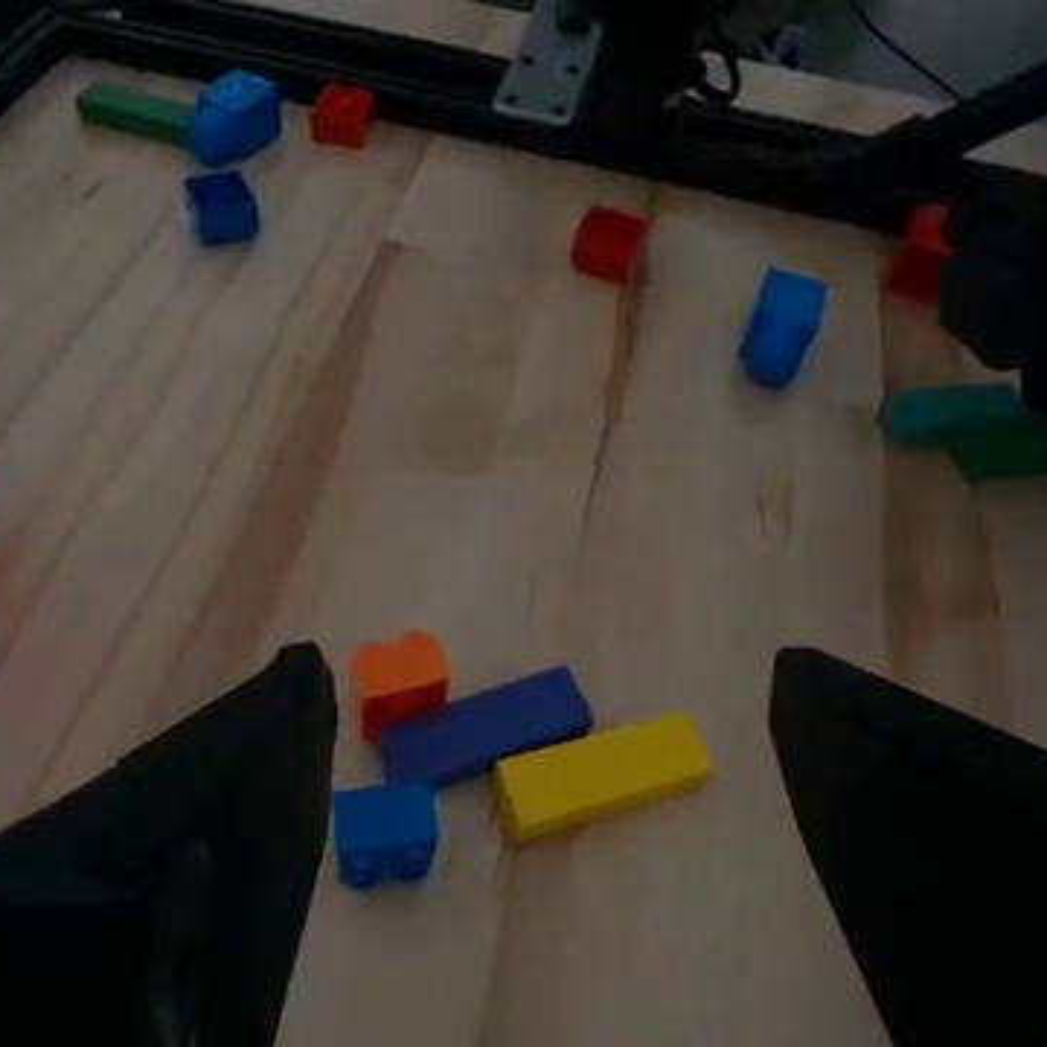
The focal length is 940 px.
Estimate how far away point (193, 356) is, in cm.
45.3
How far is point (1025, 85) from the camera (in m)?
0.53
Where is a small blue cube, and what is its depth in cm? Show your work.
Pixel: (786, 315)
Edge pixels: (762, 385), (801, 276)
Span in pixels = √((801 - 762)² + (385 - 276)²) = 116 px
Actual span ≈ 6.1 cm
Depth = focal length × actual span / span in pixels = 940 × 6.1 / 116 = 49.4 cm
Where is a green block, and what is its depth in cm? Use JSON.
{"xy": [114, 106], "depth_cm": 55.2}
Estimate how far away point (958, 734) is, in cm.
8.2
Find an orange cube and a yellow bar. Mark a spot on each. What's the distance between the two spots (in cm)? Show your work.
Orange cube: pixel (399, 670), depth ≈ 32.7 cm
Yellow bar: pixel (568, 783), depth ≈ 32.4 cm
Gap in the image plane ≈ 7.0 cm
Depth gap = 32.7 - 32.4 = 0.3 cm
Total distance = √(gap in the image plane² + depth gap²) = √(7.0² + 0.3²) = 7.0 cm
